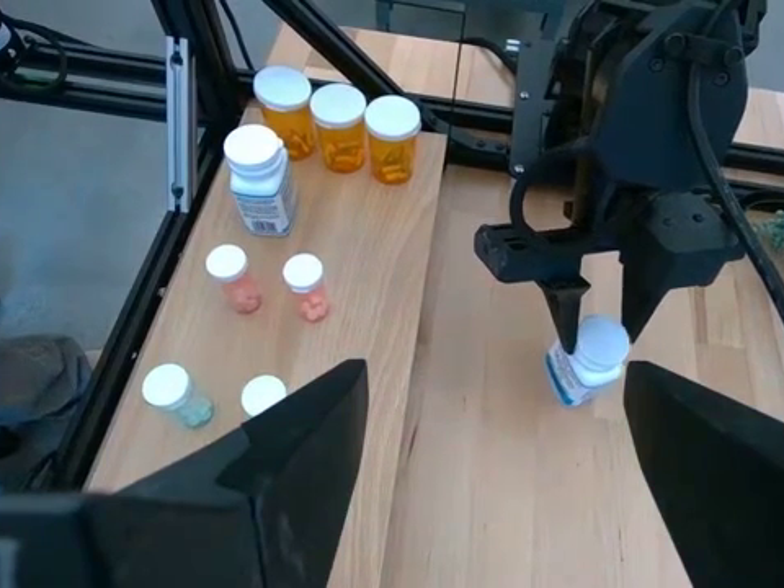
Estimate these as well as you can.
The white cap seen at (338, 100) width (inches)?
Just about 1.7 in.
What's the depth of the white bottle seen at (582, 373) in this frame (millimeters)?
The camera is 379 mm from the white bottle seen at (582, 373).
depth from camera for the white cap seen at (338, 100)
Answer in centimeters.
Roughly 43.1 cm from the viewpoint.
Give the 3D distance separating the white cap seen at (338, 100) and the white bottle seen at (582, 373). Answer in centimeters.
roughly 28.9 cm
